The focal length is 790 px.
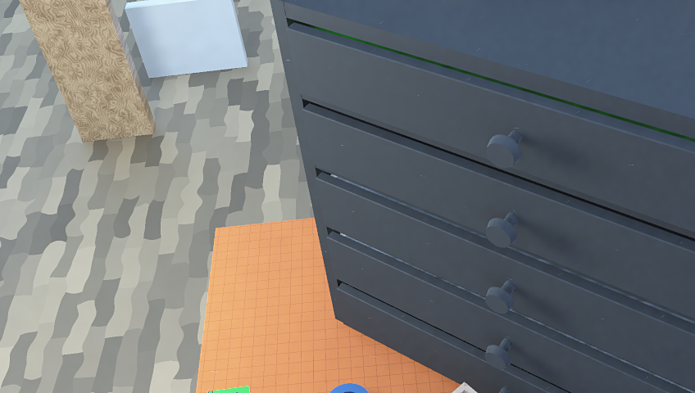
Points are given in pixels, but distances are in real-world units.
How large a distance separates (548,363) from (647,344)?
129 mm

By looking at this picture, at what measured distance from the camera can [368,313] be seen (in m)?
0.966

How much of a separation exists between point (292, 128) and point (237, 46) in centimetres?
41.3

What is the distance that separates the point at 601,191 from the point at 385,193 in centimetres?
25.0

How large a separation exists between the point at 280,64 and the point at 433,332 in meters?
1.938

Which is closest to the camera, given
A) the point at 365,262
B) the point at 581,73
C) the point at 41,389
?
the point at 581,73

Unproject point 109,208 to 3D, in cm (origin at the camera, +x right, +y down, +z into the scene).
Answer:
(-68.7, 3.4, 228.8)

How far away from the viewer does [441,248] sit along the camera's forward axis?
78.9 cm

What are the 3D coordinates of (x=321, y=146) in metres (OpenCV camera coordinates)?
(-0.026, -0.050, 0.802)

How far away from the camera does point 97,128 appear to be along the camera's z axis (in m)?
2.491

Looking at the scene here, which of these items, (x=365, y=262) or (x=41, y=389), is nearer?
(x=365, y=262)

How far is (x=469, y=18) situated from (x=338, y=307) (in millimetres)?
483

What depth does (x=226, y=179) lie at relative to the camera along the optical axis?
2.319 metres

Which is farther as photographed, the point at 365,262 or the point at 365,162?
the point at 365,262

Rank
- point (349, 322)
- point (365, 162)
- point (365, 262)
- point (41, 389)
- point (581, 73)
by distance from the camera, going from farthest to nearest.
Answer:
1. point (41, 389)
2. point (349, 322)
3. point (365, 262)
4. point (365, 162)
5. point (581, 73)

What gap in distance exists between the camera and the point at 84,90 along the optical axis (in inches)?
94.03

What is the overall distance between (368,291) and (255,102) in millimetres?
1728

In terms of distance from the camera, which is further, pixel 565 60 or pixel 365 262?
pixel 365 262

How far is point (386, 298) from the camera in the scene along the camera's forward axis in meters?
0.916

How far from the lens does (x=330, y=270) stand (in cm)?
97.8

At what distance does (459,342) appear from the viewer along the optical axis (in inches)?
35.27

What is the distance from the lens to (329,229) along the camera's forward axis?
3.036 feet

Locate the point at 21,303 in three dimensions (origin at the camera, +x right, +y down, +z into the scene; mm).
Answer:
(-846, 278, 2061)
